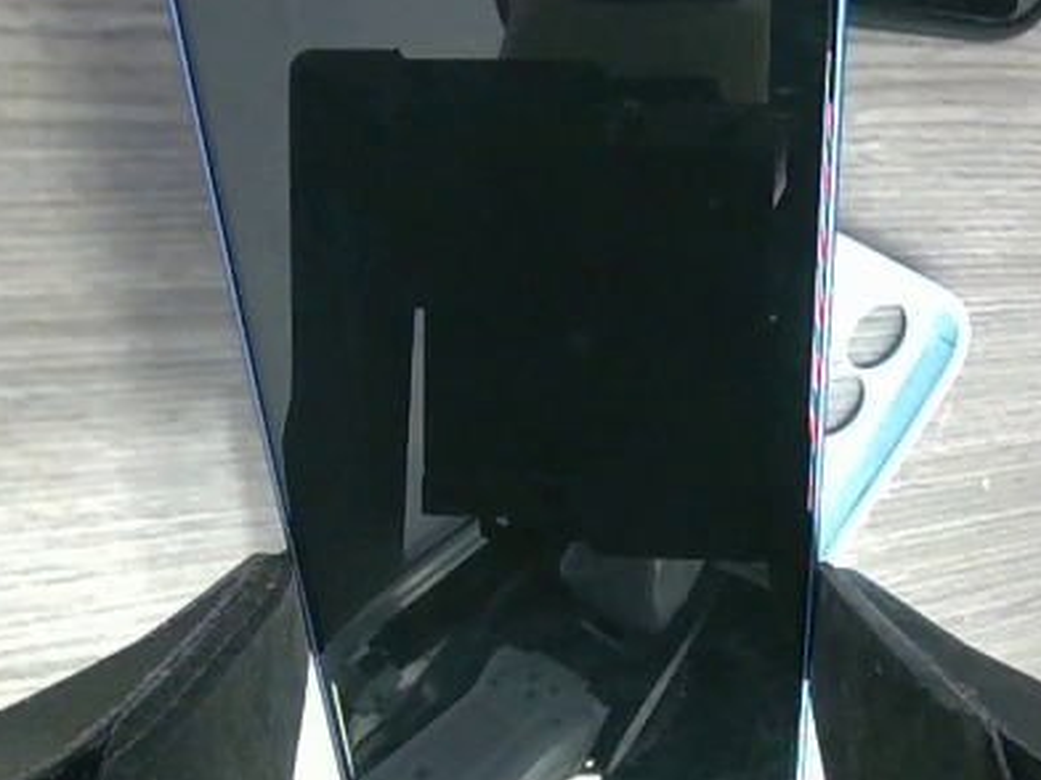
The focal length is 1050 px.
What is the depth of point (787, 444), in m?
0.13
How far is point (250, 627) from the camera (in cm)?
11.5
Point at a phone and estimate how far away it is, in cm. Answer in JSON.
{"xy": [513, 57], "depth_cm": 11.0}
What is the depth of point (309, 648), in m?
0.14
